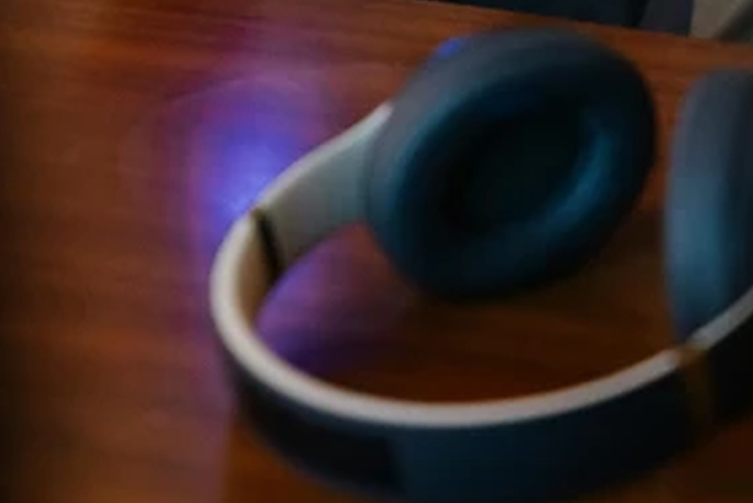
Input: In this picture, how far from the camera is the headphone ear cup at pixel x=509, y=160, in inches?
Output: 35.6 inches
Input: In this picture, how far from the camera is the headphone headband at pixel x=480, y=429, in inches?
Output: 32.3 inches
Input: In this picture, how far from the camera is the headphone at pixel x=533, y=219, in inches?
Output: 35.6 inches
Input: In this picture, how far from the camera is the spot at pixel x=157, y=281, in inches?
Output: 36.7 inches
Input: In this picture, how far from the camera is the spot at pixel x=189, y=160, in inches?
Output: 39.1 inches
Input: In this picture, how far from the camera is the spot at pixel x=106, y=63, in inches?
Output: 41.5 inches
